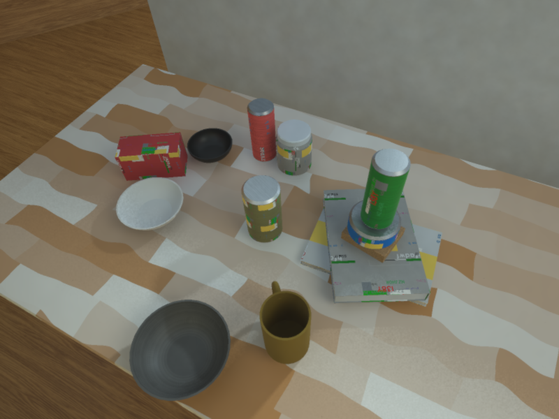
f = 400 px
the box at (151, 156) depth	80.2 cm
the can at (263, 208) depth	65.8 cm
the mug at (286, 323) depth	64.6 cm
the surface at (460, 342) depth	62.1 cm
the surface at (385, 130) depth	102.0 cm
